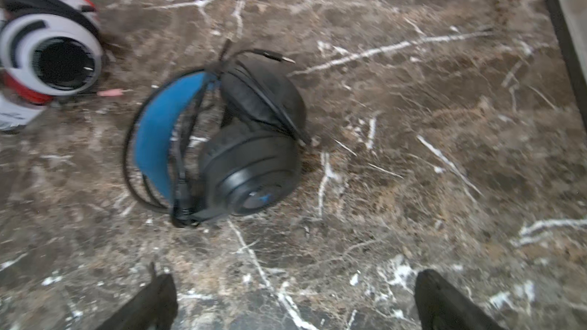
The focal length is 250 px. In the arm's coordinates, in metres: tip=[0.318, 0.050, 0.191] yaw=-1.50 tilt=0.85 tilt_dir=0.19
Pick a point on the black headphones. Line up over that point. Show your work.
Black headphones: pixel (250, 157)
Going straight down, the gripper lands at: (316, 259)
Offset right in the image ≈ -0.048 m
Offset up in the image ≈ 0.076 m
Image right, in the arm's axes = (cos(yaw), sin(yaw)) = (cos(-1.50), sin(-1.50)) = (0.071, -0.997)
Image up, in the arm's axes = (-sin(yaw), cos(yaw)) = (0.997, 0.071)
Move = offset right * image right + offset up * image up = -0.048 * (0.071, -0.997) + 0.076 * (0.997, 0.071) = (0.072, 0.053) m
New position = tip + move = (0.318, 0.050) + (0.072, 0.053) = (0.390, 0.103) m
Length of the move = sqrt(0.072^2 + 0.053^2) = 0.089 m
Lined up before moving (within 0.02 m)? 0.089 >= 0.02, so no
